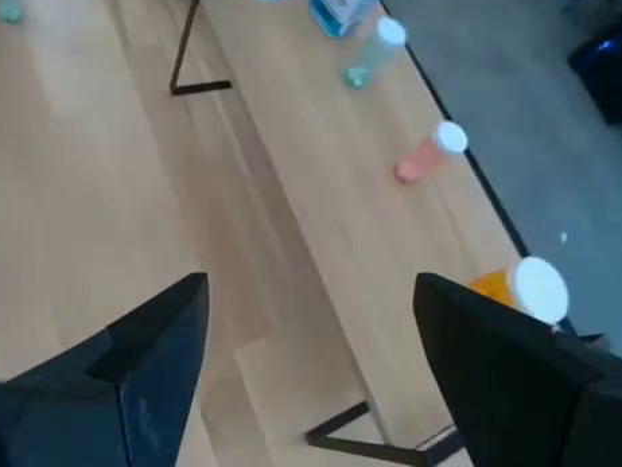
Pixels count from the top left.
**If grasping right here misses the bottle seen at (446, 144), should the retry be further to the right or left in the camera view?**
right

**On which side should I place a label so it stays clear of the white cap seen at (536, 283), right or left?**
left

